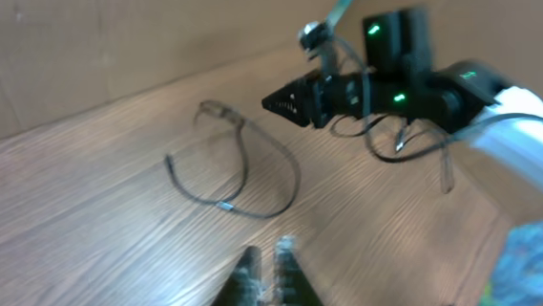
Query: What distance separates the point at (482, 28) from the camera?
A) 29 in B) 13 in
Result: A) 29 in
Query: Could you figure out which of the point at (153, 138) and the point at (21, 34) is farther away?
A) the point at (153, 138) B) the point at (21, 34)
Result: A) the point at (153, 138)
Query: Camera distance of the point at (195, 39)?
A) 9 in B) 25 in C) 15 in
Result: B) 25 in
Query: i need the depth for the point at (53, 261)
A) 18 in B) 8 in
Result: A) 18 in
